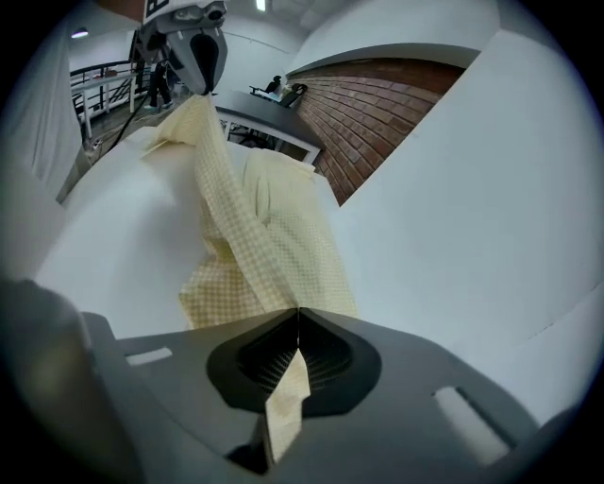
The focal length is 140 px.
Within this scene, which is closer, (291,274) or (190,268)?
(190,268)

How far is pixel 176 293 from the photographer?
116 mm

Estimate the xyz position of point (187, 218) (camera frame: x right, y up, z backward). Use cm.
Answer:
(-15.3, 2.7, -16.4)

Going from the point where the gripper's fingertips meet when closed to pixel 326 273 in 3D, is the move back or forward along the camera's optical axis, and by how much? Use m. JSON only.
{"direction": "forward", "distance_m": 0.129}

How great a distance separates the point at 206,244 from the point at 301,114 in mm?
1823

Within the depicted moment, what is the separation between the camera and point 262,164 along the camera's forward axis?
0.32 meters

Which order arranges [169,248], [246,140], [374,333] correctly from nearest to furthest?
[374,333], [169,248], [246,140]

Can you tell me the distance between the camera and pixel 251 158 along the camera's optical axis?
31.6 centimetres

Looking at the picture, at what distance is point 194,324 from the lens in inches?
4.67

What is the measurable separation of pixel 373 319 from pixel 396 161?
1.087 ft

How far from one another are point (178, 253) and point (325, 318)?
17.0cm

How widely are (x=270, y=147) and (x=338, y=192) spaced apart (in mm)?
1895

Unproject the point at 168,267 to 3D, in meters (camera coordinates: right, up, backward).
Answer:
(-0.146, -0.032, -0.124)

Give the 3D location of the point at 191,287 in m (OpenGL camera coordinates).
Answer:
(-0.122, -0.055, -0.132)

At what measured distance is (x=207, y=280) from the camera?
0.463 feet

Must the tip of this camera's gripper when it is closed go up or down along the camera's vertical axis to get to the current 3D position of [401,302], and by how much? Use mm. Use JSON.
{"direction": "down", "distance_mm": 58}

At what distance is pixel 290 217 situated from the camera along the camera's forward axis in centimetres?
26.4

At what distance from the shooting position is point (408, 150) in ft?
0.74

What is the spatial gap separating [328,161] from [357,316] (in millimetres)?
833

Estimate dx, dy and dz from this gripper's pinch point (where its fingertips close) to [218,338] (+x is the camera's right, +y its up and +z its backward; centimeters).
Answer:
(-3.3, 0.4, 5.0)

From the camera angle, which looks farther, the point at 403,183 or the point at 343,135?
the point at 343,135

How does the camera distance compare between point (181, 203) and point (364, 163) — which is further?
point (364, 163)

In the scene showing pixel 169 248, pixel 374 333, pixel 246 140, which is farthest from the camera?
pixel 246 140

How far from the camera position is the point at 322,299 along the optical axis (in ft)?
0.66

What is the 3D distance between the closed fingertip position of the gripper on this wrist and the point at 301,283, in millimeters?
93

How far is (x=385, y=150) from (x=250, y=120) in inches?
27.02

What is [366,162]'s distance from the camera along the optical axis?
0.55 m
